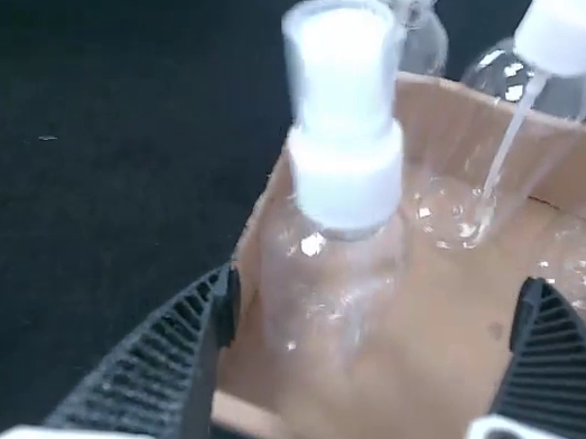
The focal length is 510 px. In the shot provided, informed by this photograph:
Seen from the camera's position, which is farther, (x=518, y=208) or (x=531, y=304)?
(x=518, y=208)

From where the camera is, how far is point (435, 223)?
225mm

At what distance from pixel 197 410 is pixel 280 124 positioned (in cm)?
17.3

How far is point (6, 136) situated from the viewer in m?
0.242

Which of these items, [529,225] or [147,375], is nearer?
[147,375]

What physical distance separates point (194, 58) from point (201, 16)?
0.031 m

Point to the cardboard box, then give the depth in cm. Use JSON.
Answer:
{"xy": [450, 358], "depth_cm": 20.2}

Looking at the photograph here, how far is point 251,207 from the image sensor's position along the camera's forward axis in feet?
0.750

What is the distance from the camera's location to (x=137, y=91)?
256 millimetres

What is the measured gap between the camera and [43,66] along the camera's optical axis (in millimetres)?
261

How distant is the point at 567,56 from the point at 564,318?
0.238 ft

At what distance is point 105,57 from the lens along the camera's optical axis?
0.869 ft

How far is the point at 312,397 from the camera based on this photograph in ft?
0.641

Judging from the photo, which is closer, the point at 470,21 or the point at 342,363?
the point at 342,363

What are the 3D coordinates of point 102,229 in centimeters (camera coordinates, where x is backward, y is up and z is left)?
(-22.2, -0.4, 8.3)

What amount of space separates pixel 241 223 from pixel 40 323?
0.089 metres

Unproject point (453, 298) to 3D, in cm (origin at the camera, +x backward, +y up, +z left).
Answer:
(-21.2, -3.3, -6.6)

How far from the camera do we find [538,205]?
0.232m
